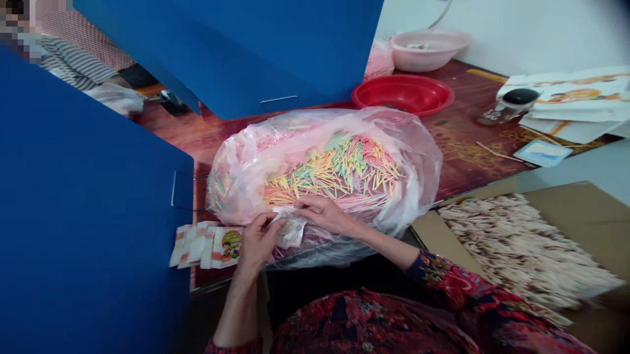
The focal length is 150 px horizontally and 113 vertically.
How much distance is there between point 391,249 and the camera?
10.12 inches

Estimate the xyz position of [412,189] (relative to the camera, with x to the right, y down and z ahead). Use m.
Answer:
(0.264, 0.045, 0.397)

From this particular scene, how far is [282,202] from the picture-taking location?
1.360 feet

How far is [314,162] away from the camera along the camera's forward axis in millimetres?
463

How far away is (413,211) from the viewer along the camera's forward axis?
14.55 inches

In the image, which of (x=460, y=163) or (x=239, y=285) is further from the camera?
(x=460, y=163)

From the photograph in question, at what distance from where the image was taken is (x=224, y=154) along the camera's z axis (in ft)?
1.421

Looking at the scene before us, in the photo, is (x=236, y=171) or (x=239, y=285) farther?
(x=236, y=171)

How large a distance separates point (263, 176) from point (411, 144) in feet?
1.299

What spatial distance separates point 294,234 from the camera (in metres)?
0.366

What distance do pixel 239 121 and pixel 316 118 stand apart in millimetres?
396

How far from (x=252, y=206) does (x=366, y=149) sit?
0.380 m

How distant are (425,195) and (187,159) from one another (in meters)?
0.724

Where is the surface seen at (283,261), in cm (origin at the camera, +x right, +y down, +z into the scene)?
(-6.0, 25.2, 34.2)

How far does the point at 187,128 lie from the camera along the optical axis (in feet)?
2.307

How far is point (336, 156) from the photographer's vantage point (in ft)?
1.528

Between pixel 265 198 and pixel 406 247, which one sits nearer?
pixel 406 247

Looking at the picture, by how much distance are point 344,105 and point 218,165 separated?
599 mm

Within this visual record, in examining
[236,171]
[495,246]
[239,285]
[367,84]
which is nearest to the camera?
[239,285]

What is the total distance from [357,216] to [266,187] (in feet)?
0.854

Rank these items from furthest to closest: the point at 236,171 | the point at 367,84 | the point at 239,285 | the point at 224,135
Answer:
the point at 224,135, the point at 367,84, the point at 236,171, the point at 239,285

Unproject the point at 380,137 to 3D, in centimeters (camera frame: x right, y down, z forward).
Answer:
(20.7, -15.1, 45.2)

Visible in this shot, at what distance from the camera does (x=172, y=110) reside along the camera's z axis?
2.342ft
